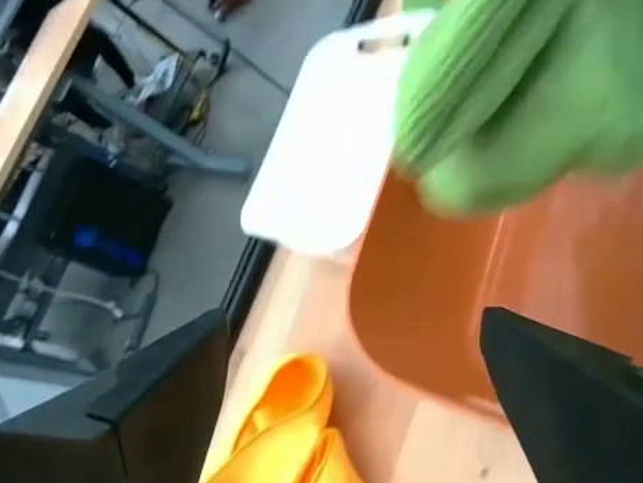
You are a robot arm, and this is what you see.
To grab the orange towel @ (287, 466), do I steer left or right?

left

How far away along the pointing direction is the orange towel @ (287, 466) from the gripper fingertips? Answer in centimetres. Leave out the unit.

15.4

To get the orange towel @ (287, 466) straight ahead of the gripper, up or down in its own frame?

down

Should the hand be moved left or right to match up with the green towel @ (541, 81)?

right

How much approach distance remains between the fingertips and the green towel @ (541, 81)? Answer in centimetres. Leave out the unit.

2.4

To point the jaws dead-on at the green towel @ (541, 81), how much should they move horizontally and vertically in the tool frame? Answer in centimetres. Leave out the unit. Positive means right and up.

4.7, 5.8

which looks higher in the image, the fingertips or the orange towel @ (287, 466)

the fingertips

